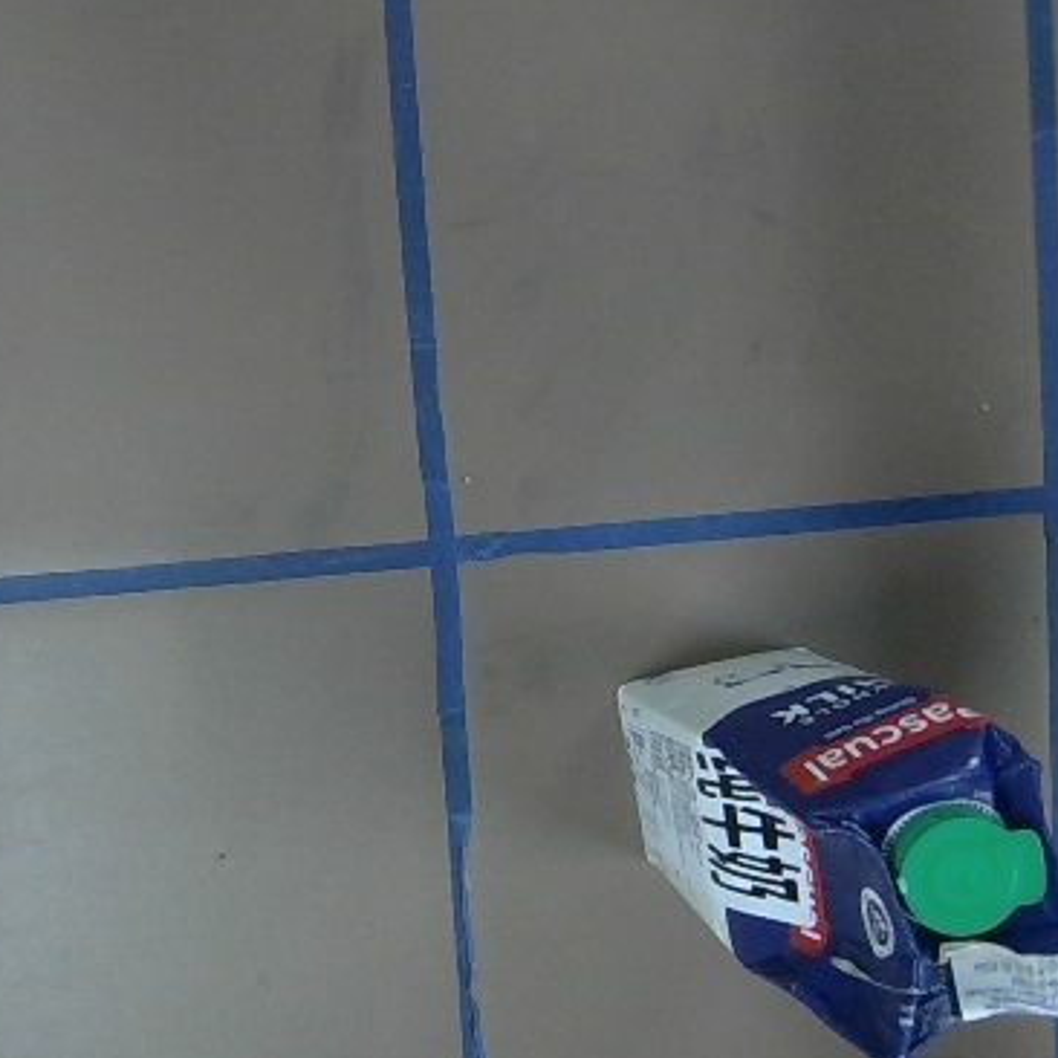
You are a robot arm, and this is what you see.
The true width of the green cap is 36 mm.
